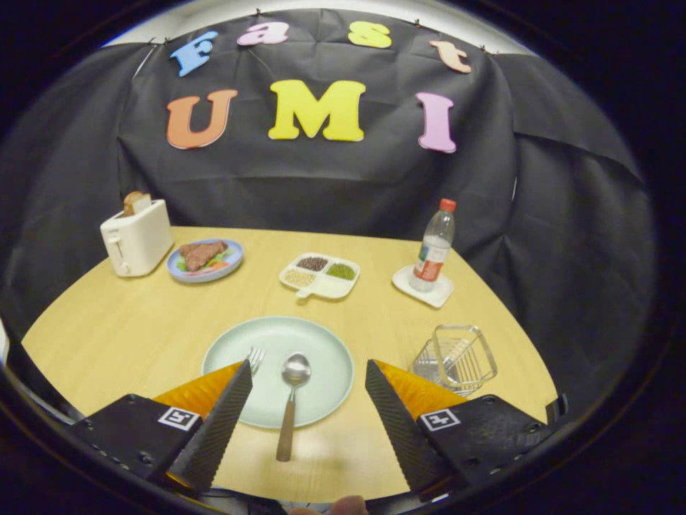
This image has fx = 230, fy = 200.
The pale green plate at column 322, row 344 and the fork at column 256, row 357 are 0.102 metres apart.
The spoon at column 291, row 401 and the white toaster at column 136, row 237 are 0.497 metres apart.
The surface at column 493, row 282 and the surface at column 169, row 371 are 1.239 metres apart.
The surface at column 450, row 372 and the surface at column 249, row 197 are 0.874 metres apart.
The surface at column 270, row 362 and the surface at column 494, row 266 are 1.094 metres apart.
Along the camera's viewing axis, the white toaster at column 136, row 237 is 0.359 metres out.
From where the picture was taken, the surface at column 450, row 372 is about 0.283 metres away.
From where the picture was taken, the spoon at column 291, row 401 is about 0.221 metres away.
